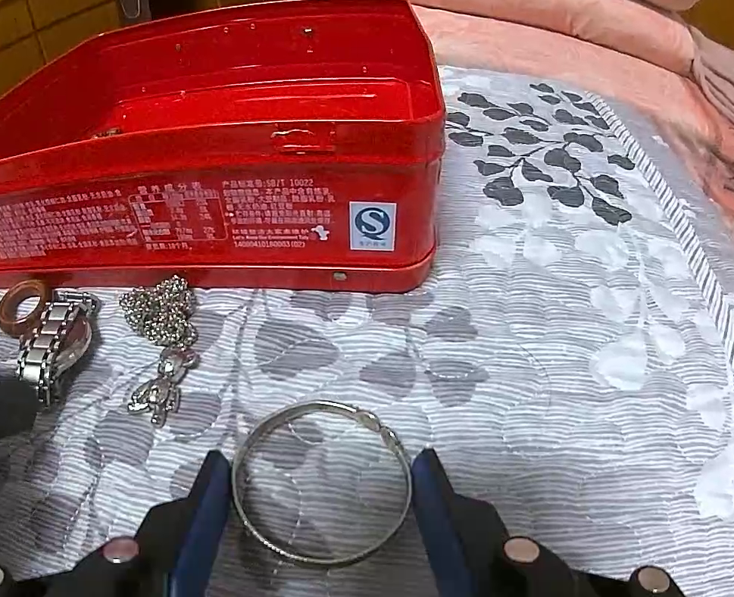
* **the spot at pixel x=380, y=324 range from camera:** 6.3 inches
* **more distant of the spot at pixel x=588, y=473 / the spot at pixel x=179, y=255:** the spot at pixel x=179, y=255
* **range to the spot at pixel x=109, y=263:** 6.4 inches
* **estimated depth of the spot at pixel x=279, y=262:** 6.4 inches
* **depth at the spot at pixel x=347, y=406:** 5.4 inches
